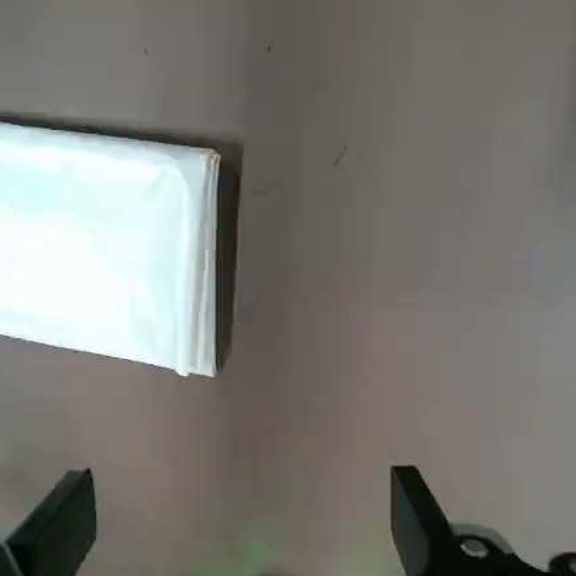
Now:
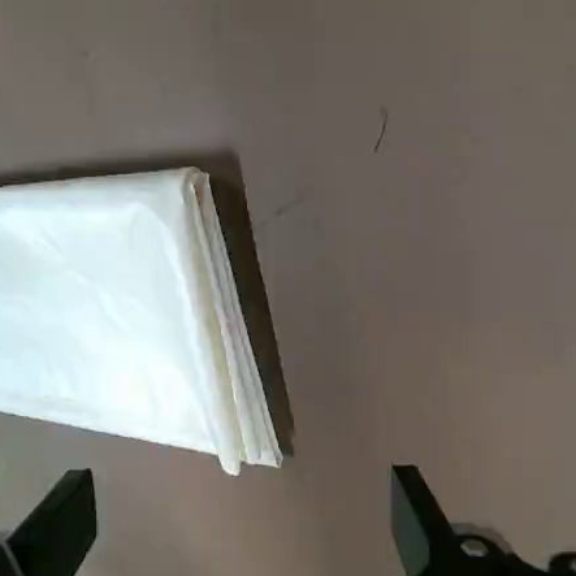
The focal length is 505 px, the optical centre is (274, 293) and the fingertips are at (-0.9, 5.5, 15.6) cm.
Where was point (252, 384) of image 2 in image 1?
[211, 313]
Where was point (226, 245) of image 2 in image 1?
[217, 208]
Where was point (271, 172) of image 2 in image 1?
[263, 164]
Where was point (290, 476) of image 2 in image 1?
[217, 383]
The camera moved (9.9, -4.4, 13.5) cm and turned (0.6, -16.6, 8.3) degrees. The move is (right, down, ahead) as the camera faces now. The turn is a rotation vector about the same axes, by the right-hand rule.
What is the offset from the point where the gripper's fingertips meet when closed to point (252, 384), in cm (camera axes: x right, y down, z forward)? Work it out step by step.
In image 1: (211, 313)
Lens distortion: small
Corrected for the turn = (211, 313) rotated by (-0.6, 16.6, -8.3) degrees = (362, 317)
Parallax in x = 362 - 252 = 110 px
Pixels from centre = 362 - 274 = 88 px
Depth = (focal length · move right - pixels from centre · move ahead) / parallax = (505 · 9.9 - 88 · 13.5) / 110 = (4999.5 - 1188) / 110 = 3811.5 / 110 = 34.6 cm
Right of the camera = (x - centre x) · depth / focal length = (252 - 274) · 34.6 / 505 = -1.5 cm
Down from the camera = (y - centre y) · depth / focal length = (384 - 293) · 34.6 / 505 = 6.2 cm
Offset = (right, down, depth) - fingertips = (-1.5, 6.2, 34.6) - (-0.9, 5.5, 15.6) = (-0.6, 0.7, 19.0) cm
Would closing now pinch that exact spot? no
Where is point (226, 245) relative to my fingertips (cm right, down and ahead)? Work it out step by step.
In image 1: (217, 208)
Lens distortion: small
Corrected for the turn = (217, 208) rotated by (-0.6, 16.6, -8.3) degrees = (352, 211)
Parallax in x = 352 - 226 = 126 px
Pixels from centre = 352 - 274 = 78 px
Depth = (focal length · move right - pixels from centre · move ahead) / parallax = (505 · 9.9 - 78 · 13.5) / 126 = (4999.5 - 1053) / 126 = 3946.5 / 126 = 31.3 cm
Right of the camera = (x - centre x) · depth / focal length = (226 - 274) · 31.3 / 505 = -3.0 cm
Down from the camera = (y - centre y) · depth / focal length = (245 - 293) · 31.3 / 505 = -3.0 cm
Offset = (right, down, depth) - fingertips = (-3.0, -3.0, 31.3) - (-0.9, 5.5, 15.6) = (-2.1, -8.5, 15.7) cm
Would closing now pinch that exact spot? no
